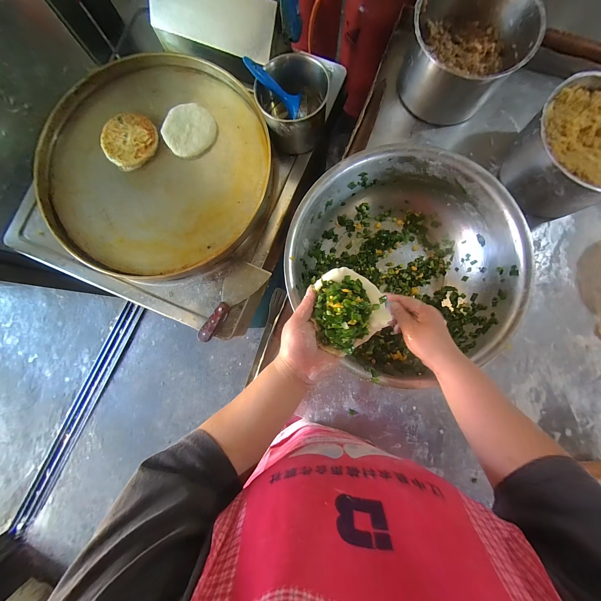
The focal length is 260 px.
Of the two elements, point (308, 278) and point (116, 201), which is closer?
point (308, 278)

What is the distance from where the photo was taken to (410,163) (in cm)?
43.9

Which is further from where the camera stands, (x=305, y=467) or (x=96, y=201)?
(x=96, y=201)

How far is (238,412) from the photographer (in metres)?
0.32

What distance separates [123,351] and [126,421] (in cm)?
34.3

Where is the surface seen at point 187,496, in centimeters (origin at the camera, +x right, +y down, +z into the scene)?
(-10.9, 18.8, 24.6)

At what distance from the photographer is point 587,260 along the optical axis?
0.50 metres

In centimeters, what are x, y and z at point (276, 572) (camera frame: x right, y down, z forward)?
(-1.6, 18.0, 17.0)

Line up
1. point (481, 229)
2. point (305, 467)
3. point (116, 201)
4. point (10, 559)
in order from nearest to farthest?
point (305, 467)
point (481, 229)
point (116, 201)
point (10, 559)

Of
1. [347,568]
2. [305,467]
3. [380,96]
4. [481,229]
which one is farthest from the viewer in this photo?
[380,96]

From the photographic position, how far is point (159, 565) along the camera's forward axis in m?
0.18

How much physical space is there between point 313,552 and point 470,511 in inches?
6.26

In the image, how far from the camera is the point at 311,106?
1.973ft

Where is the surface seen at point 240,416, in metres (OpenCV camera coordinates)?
(-0.072, 0.141, 0.311)

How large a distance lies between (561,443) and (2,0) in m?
1.40

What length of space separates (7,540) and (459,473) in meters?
1.82

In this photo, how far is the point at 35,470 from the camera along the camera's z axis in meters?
1.19

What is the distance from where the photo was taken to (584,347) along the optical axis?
1.620 feet

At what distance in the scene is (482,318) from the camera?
1.452 feet

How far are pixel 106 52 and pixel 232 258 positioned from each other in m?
0.67

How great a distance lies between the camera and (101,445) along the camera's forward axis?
1227 millimetres

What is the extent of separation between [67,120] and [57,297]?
1.06 metres
